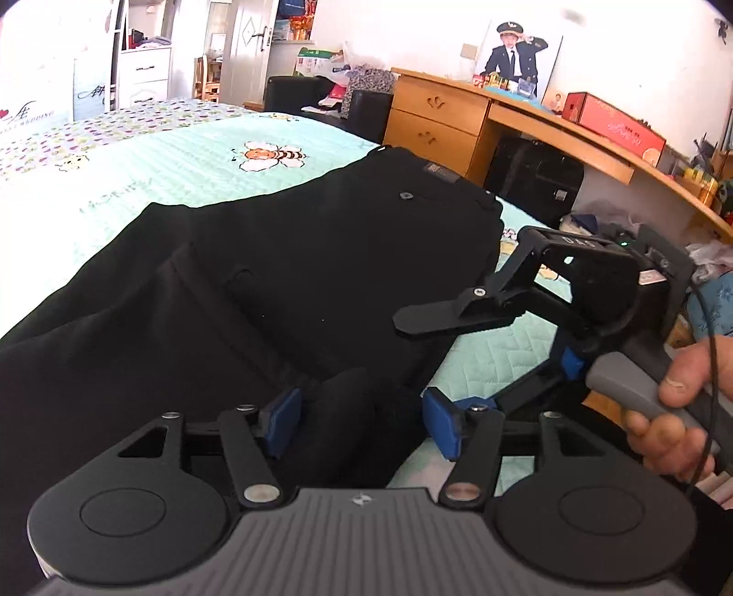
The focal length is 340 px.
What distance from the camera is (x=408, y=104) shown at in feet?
3.811

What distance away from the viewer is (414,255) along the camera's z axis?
310mm

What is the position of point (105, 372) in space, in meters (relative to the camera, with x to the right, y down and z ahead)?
(-0.149, 0.036, 0.157)

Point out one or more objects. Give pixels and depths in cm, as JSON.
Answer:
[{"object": "mint quilted bedspread", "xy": [193, 156], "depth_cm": 49.5}, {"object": "black trousers", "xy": [284, 257], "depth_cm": 28.3}]

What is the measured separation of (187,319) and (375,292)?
14.4cm

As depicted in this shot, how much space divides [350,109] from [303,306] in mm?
1253

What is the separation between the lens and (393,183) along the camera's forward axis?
39.1cm

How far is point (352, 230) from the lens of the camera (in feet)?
1.066

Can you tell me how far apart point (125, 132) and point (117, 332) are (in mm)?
859

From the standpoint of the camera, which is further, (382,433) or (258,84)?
(258,84)

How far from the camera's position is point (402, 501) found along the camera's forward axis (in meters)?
0.060

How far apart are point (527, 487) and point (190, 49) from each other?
16.640 ft

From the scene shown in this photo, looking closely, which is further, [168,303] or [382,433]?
[168,303]

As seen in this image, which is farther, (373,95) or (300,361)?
(373,95)

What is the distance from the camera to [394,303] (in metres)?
0.263

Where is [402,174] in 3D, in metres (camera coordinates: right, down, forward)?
(0.054, -0.172, 0.404)

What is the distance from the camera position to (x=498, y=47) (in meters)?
1.178

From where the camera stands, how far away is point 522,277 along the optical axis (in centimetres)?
14.1
